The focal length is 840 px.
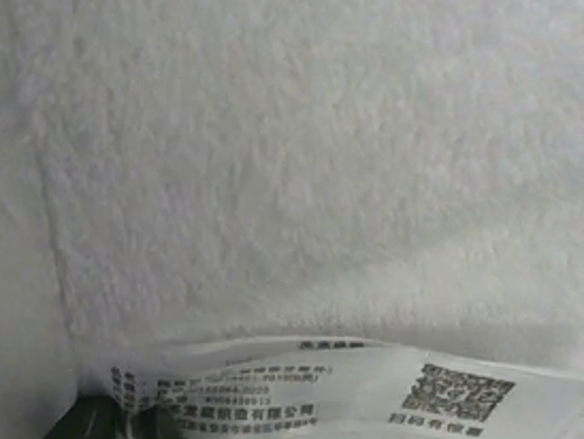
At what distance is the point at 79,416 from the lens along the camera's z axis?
0.419 feet

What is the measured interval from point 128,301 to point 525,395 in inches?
3.03

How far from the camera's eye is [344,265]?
0.135 metres

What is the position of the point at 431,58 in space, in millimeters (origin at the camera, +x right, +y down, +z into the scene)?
(18, -21, 118)

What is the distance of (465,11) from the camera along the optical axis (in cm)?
11.6

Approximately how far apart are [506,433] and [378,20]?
91 millimetres

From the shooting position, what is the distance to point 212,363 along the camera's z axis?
137 mm

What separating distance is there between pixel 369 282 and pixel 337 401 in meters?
0.026

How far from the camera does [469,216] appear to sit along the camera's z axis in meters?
0.135

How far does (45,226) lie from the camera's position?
0.391 ft

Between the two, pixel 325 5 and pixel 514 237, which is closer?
pixel 325 5

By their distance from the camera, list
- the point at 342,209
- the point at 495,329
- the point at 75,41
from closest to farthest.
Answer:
1. the point at 75,41
2. the point at 342,209
3. the point at 495,329

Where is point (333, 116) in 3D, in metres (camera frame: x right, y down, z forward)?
(0.005, -0.014, 0.120)

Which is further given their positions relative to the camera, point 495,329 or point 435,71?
point 495,329

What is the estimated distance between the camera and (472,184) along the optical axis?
131mm

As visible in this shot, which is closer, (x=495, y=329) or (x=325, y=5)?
(x=325, y=5)

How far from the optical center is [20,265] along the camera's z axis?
4.82 inches

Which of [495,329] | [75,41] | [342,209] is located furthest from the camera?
[495,329]

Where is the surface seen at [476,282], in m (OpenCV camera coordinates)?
(0.030, 0.011, 0.143)

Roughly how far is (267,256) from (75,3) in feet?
0.155

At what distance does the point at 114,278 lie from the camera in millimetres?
126

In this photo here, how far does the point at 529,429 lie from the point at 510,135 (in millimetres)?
69
